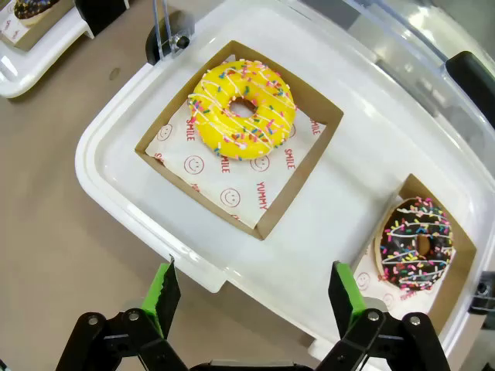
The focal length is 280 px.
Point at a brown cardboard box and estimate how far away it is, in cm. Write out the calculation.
Position in the image: (308, 100)
Edges: (179, 90), (305, 180)
Apparent span = √((305 - 179)² + (180 - 90)²) = 155 px
Real span ≈ 13.6 cm
Distance from the camera = focal length · real span / apparent span = 280 · 13.6 / 155 = 24.6 cm
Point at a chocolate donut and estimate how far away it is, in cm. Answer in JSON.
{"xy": [413, 246], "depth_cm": 22.6}
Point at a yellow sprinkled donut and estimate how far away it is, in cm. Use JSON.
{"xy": [236, 137], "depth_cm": 22.5}
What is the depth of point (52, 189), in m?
0.23
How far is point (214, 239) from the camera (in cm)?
23.9
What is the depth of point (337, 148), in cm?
27.3
